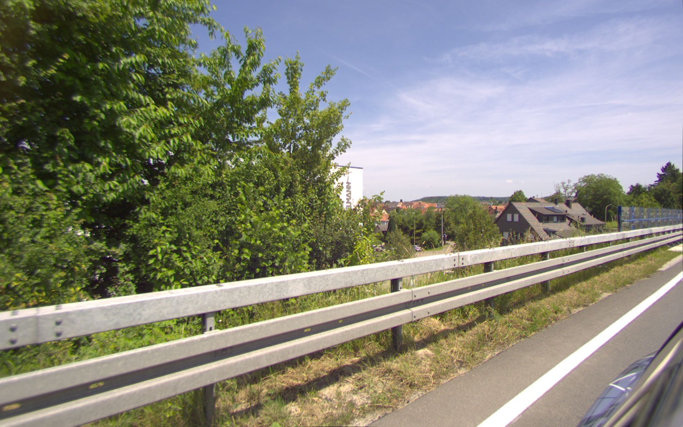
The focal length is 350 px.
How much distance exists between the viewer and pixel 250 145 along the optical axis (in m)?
7.56

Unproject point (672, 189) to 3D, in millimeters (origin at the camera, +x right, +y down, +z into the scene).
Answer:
(74018, -4214, 77887)

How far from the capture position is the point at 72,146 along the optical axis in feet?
15.9

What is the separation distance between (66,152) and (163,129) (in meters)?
1.31

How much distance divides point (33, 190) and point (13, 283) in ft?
3.76

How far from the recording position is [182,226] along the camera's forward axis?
5559 mm

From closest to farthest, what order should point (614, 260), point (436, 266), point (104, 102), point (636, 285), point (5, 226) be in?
point (5, 226) < point (104, 102) < point (636, 285) < point (614, 260) < point (436, 266)

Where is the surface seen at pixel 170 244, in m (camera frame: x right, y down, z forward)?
(-2.56, 0.52, 5.44)

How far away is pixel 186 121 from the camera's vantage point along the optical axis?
6821 millimetres

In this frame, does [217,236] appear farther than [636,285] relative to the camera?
No

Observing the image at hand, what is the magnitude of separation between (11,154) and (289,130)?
4.52m

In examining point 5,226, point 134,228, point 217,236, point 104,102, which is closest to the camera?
point 5,226

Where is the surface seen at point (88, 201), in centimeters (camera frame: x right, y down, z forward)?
(-340, -10, 483)

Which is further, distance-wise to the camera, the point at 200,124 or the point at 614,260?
the point at 614,260

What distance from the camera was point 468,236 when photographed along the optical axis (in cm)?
3250

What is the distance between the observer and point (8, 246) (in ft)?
13.5

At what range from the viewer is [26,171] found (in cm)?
430

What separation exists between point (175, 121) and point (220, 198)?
1.75m

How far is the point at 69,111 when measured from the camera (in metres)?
5.13

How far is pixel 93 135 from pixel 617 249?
10698 millimetres

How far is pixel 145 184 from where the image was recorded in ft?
18.2

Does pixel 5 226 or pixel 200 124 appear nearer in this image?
pixel 5 226

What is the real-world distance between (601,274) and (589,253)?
1.48m
